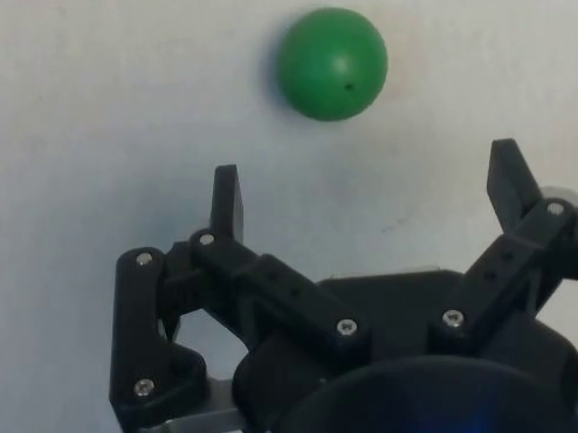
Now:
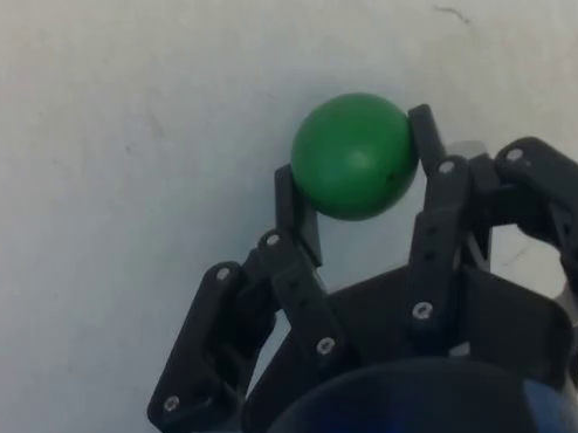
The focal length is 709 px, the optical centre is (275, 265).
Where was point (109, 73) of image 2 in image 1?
out of view
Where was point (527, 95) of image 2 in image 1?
[445, 51]
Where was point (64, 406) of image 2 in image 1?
out of view
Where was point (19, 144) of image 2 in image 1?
out of view
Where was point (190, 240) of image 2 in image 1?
[67, 128]
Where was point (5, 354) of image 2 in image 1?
out of view
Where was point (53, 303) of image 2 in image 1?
out of view
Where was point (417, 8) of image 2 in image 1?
out of view
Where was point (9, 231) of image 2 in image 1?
out of view
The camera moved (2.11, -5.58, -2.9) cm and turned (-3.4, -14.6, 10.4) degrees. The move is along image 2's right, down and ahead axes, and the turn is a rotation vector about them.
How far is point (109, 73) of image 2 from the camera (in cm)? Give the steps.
In image 1: out of view, so can't triangulate
Depth ≈ 29.6 cm
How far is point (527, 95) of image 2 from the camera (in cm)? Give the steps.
In image 1: (445, 51)
Lens distortion: small
Corrected for the turn = (445, 51) rotated by (3.4, 14.6, -10.4) degrees = (606, -67)
Disparity in y = -67 - 95 = -162 px
Pixels from centre = -67 - 265 = -332 px
Depth = (focal length · move down - pixels from centre · move ahead) / disparity = (709 · (-5.58) - (-332) · (-2.9)) / (-162) = (-3956.22 - 962.8) / (-162) = -4919.02 / (-162) = 30.4 cm
